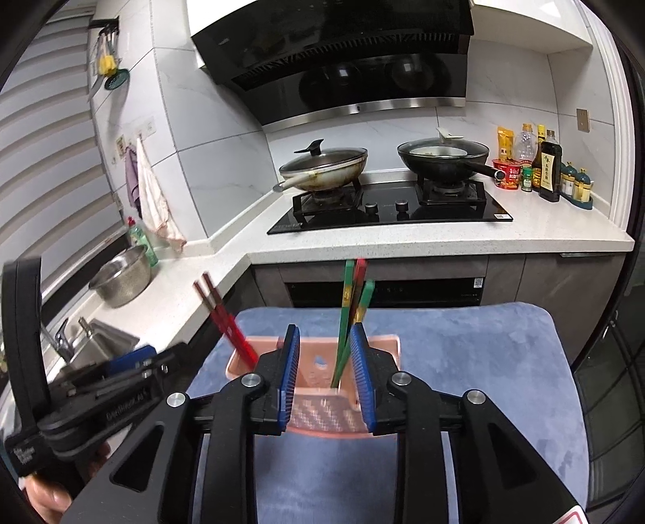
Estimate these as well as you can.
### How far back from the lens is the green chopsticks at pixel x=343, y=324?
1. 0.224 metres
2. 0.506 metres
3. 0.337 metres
1. 0.224 metres

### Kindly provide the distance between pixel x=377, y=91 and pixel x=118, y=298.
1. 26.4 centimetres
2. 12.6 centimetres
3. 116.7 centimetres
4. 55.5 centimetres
3. 116.7 centimetres

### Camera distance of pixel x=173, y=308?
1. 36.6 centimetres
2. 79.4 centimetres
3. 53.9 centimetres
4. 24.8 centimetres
3. 53.9 centimetres

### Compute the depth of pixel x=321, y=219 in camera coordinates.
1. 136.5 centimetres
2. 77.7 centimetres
2. 77.7 centimetres

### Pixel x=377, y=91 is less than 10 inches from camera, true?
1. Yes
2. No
2. No

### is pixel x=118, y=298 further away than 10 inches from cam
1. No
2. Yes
2. Yes

